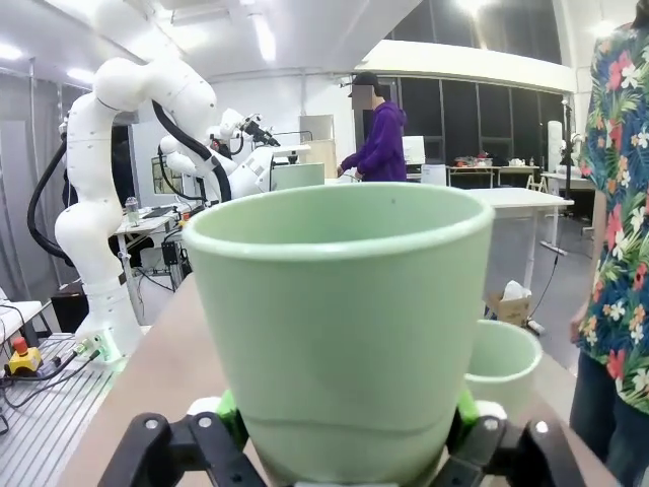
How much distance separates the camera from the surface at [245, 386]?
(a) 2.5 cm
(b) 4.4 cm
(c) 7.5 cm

c

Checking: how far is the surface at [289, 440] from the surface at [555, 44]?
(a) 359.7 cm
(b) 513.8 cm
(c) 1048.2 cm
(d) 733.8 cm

d

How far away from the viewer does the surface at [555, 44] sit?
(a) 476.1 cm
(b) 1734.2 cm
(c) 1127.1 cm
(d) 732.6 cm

a

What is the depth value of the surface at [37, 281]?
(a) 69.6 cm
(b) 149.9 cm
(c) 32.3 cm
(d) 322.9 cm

d

